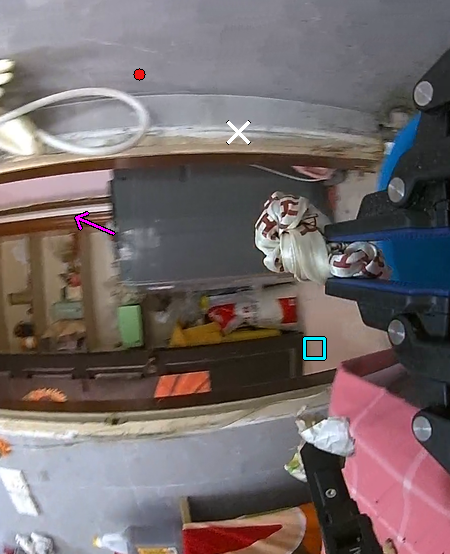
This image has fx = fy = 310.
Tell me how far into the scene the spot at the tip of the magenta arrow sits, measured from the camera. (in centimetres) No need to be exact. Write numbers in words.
One hundred seventy-nine centimetres
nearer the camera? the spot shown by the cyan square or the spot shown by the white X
The spot shown by the white X
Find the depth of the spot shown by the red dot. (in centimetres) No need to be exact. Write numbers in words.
Fifty-eight centimetres
